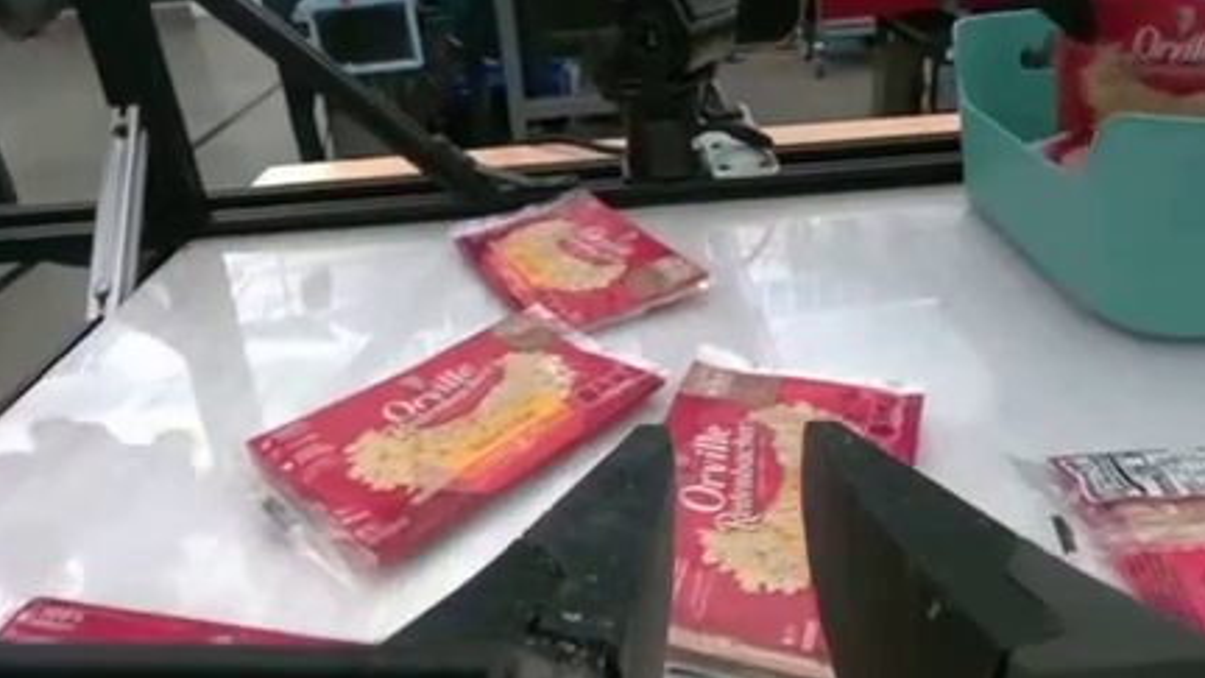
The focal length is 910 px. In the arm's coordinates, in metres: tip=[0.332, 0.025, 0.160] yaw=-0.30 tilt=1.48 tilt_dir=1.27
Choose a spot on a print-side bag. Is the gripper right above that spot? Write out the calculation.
Print-side bag: pixel (403, 456)
Where the gripper would land: below the picture
Gap right in the picture ≈ -0.125 m
Gap up in the picture ≈ 0.226 m
Picture right, in the arm's axes = (cos(yaw), sin(yaw)) = (cos(-0.30), sin(-0.30)) = (0.955, -0.296)
Picture up, in the arm's axes = (-sin(yaw), cos(yaw)) = (0.296, 0.955)
Move = gap right × picture right + gap up × picture up = -0.125 × (0.955, -0.296) + 0.226 × (0.296, 0.955) = (-0.052, 0.253) m
Target = tip + move = (0.332, 0.025) + (-0.052, 0.253) = (0.280, 0.278) m
Length of the move = √((-0.052)² + 0.253²) = 0.258 m
Lined up (within 0.02 m)? 0.258 ≥ 0.02, so no
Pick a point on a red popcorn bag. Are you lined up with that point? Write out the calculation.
Red popcorn bag: pixel (743, 408)
Where the gripper would land: below the picture
Gap right in the picture ≈ 0.020 m
Gap up in the picture ≈ 0.246 m
Picture right, in the arm's axes = (cos(yaw), sin(yaw)) = (cos(-0.30), sin(-0.30)) = (0.955, -0.296)
Picture up, in the arm's axes = (-sin(yaw), cos(yaw)) = (0.296, 0.955)
Move = gap right × picture right + gap up × picture up = 0.020 × (0.955, -0.296) + 0.246 × (0.296, 0.955) = (0.092, 0.229) m
Target = tip + move = (0.332, 0.025) + (0.092, 0.229) = (0.424, 0.254) m
Length of the move = √(0.092² + 0.229²) = 0.247 m
Lined up (within 0.02 m)? 0.247 ≥ 0.02, so no
